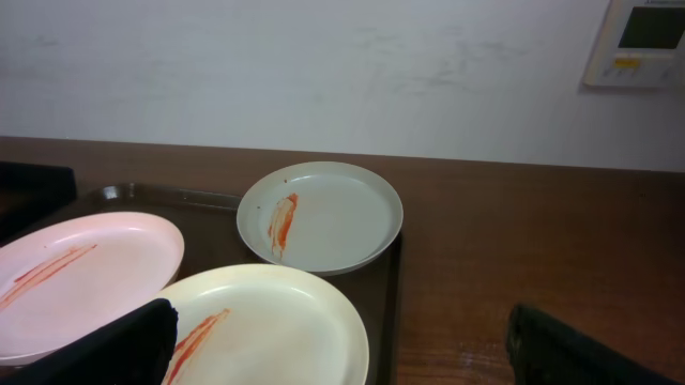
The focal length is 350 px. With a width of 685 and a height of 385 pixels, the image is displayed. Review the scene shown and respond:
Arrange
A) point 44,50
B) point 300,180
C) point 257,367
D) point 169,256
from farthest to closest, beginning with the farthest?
point 44,50, point 300,180, point 169,256, point 257,367

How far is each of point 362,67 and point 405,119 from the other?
112 millimetres

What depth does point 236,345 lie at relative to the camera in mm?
276

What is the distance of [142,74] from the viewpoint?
1.929 feet

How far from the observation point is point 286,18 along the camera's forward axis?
1.731 ft

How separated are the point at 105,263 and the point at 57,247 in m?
0.06

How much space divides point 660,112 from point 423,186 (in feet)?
1.33

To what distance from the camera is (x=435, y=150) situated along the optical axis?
612 millimetres

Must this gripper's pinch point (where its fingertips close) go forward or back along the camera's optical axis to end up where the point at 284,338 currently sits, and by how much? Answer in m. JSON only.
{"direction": "forward", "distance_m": 0.188}

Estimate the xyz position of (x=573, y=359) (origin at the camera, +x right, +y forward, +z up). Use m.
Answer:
(0.047, 0.068, -0.034)

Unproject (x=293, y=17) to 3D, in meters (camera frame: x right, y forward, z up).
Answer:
(-0.069, 0.526, 0.264)

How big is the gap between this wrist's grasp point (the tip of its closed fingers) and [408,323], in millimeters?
230

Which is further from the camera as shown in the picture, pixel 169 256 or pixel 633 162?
pixel 633 162

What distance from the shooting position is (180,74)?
0.58 m

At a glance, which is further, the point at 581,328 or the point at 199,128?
the point at 199,128

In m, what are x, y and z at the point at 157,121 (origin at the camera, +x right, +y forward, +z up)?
(-0.330, 0.628, 0.127)

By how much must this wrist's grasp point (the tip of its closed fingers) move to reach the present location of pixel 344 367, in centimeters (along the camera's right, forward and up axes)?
(0.4, 16.0, -9.5)

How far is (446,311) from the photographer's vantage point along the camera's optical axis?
1.026ft

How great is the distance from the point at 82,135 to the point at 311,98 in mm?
449

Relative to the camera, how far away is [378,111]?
0.59m

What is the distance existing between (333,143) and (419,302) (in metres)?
0.36

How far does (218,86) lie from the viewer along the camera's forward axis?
588 mm

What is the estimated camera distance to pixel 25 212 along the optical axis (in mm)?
400

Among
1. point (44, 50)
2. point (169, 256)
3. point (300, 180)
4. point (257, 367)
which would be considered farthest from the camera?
point (44, 50)

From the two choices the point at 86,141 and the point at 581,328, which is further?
the point at 86,141

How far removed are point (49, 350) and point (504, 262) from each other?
419mm

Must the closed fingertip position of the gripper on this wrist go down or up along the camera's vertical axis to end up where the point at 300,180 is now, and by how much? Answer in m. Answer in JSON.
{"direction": "up", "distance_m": 0.050}
